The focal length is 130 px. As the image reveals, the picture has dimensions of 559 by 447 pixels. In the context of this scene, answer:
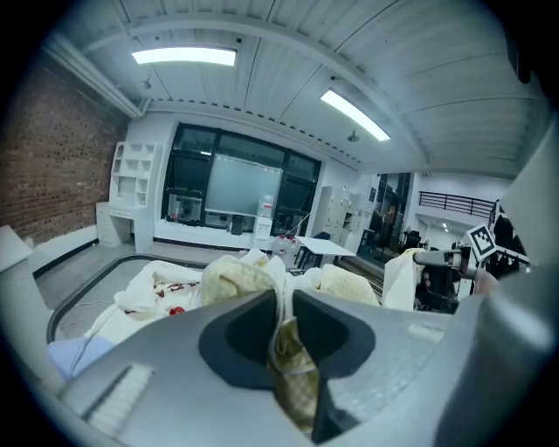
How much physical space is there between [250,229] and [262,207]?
0.833 meters

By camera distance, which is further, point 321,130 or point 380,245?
point 380,245

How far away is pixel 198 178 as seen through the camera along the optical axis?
2478 millimetres

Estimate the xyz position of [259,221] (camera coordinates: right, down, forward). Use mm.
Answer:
(-416, -82, 2519)

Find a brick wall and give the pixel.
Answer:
(49, 166)

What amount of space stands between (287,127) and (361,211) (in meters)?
3.009

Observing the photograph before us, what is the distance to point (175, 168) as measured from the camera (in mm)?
2250

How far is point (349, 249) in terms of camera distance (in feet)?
10.717

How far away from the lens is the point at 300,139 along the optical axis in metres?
2.606

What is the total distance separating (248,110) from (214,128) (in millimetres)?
896

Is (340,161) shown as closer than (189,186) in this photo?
No

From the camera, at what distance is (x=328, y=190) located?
9.342 feet

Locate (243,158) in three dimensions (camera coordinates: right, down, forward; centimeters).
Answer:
(-86.4, -152.9, 273.2)

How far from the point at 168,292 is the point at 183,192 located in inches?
115.73

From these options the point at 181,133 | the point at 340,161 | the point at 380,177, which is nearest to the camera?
the point at 181,133

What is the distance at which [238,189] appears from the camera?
280.4 centimetres

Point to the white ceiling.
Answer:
[287,44]

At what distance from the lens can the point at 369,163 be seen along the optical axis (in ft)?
9.936

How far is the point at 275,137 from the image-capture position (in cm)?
254.6
